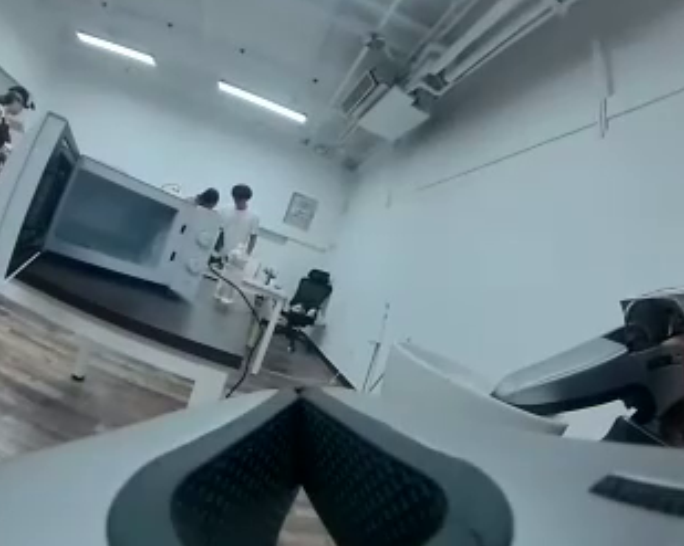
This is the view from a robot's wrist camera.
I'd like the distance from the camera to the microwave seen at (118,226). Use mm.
The microwave seen at (118,226) sits about 719 mm away.
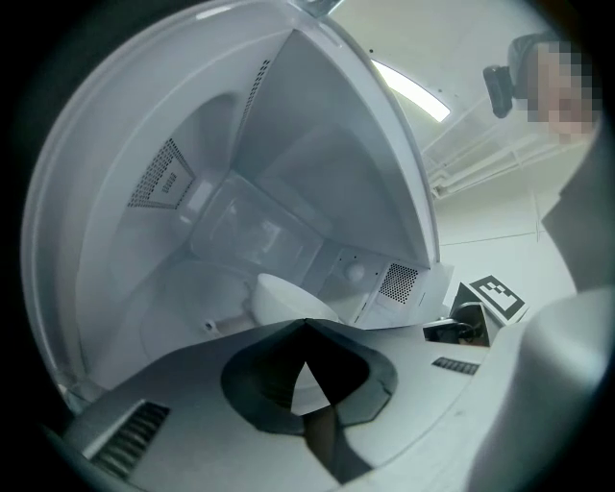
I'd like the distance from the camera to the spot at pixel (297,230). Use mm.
The spot at pixel (297,230) sits about 347 mm away.
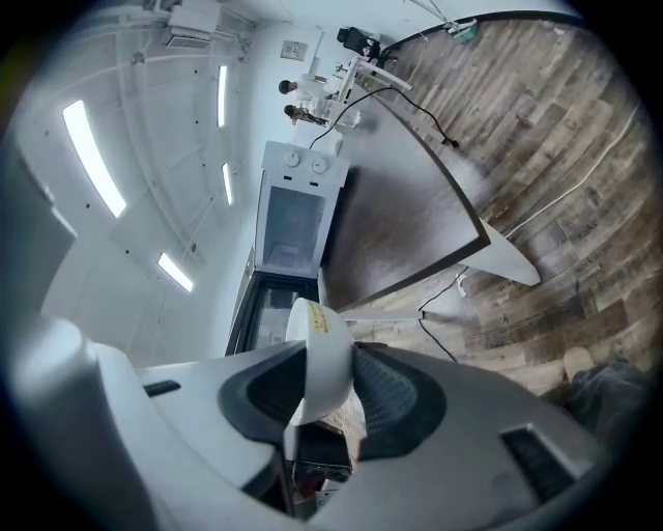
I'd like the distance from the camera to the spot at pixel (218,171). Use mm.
The spot at pixel (218,171) sits about 3221 mm away.
